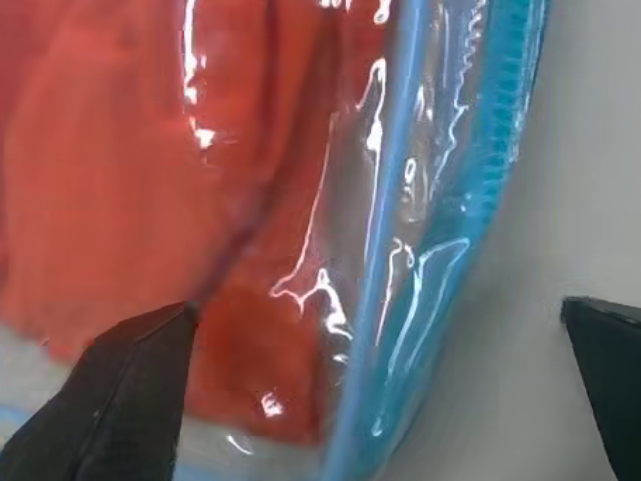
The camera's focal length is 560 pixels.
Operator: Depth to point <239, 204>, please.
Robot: about 101 mm
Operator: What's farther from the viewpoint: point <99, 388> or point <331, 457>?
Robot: point <331, 457>
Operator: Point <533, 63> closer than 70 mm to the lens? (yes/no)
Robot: no
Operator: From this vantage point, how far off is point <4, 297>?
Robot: about 132 mm
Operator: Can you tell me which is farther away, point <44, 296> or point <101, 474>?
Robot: point <44, 296>
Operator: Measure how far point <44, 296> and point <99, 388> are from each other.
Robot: about 69 mm
